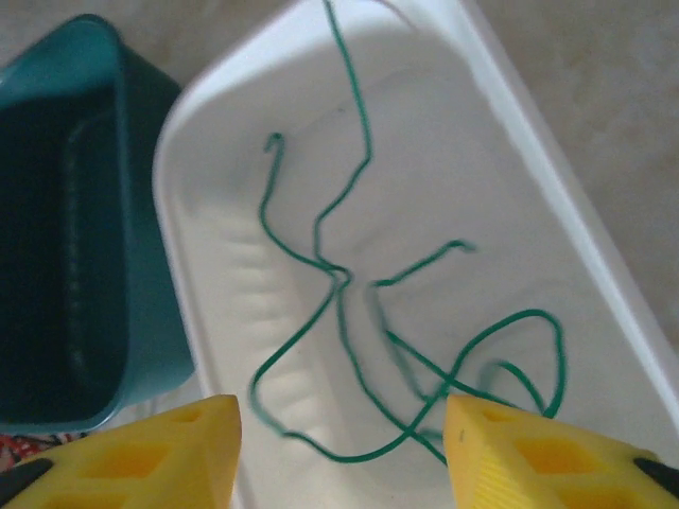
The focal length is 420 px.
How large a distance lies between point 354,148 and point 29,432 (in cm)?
24.5

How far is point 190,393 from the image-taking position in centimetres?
27.1

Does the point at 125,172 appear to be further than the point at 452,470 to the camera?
Yes

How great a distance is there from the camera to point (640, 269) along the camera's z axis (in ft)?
0.553

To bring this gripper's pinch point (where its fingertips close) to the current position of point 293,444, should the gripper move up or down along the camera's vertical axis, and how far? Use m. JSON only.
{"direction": "down", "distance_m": 0.055}

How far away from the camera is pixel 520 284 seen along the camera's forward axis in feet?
0.611

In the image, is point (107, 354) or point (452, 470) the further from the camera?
point (107, 354)

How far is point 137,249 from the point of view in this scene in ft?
0.700

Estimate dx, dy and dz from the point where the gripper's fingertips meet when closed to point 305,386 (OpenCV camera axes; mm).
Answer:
(-19, 33, 131)

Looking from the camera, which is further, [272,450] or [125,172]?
[125,172]

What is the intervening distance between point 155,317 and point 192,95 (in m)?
0.114

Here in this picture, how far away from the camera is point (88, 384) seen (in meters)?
0.306

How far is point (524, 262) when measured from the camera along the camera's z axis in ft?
0.610

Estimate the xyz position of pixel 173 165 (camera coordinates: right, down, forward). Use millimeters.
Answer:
(-84, -47, 211)

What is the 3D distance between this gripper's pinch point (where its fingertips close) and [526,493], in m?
0.044

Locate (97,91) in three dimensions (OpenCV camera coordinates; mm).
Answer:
(-181, -125, 308)

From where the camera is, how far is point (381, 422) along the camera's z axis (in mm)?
211

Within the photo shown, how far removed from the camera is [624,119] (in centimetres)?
17.7

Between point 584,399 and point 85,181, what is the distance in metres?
0.369

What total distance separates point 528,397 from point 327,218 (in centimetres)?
13.4

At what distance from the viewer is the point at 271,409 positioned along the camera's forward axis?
0.660 feet

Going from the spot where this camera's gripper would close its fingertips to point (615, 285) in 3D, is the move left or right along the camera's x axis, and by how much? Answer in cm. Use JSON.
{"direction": "right", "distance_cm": 8.0}

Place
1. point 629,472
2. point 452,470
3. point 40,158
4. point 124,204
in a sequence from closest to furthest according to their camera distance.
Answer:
point 629,472 < point 452,470 < point 124,204 < point 40,158

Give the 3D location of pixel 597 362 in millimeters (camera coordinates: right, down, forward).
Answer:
(106, 42, 169)

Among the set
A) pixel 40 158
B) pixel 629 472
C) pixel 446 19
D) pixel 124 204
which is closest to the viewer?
pixel 629 472

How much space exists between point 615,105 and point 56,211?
1.247 feet

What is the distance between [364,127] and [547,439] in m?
0.187
